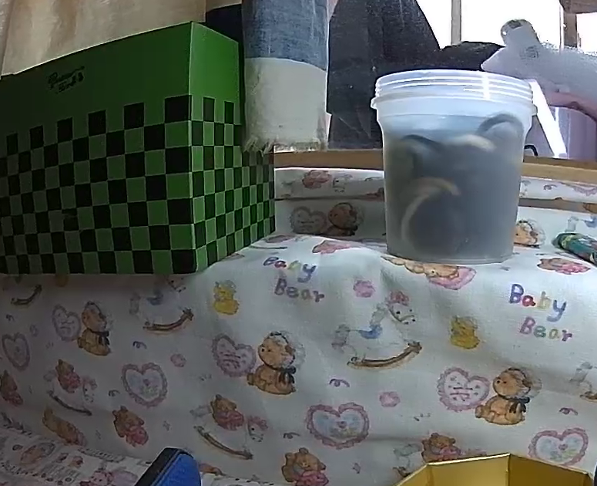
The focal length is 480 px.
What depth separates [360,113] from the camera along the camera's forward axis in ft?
1.667

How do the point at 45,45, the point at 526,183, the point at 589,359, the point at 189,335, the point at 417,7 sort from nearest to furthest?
the point at 589,359 < the point at 189,335 < the point at 526,183 < the point at 45,45 < the point at 417,7

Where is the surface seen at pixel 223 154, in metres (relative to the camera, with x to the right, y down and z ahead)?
(-0.045, -0.052, 0.271)

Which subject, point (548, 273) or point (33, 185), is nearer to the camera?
point (548, 273)

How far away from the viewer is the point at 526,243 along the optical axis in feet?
1.006

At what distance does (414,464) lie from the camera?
24.9cm

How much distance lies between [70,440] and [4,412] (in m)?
0.087

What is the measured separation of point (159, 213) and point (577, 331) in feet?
0.742

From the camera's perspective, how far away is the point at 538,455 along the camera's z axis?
0.228 meters

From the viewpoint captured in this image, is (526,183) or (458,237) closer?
(458,237)

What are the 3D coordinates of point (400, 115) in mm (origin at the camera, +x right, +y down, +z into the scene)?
(52, -70, 245)

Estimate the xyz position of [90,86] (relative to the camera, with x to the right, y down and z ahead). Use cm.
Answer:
(-12.2, -9.2, 24.4)

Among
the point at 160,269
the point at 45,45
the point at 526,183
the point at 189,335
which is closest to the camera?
the point at 160,269

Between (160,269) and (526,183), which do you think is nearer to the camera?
(160,269)

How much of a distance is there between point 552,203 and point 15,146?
1.231 ft

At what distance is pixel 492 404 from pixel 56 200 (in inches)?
11.13

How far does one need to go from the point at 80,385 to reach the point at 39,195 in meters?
0.137

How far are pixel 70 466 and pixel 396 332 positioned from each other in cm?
25.0

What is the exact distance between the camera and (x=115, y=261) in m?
0.259

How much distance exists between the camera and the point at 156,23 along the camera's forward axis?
354 millimetres

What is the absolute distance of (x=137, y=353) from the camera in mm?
292

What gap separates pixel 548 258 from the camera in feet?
0.823

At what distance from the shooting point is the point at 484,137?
23.1 cm
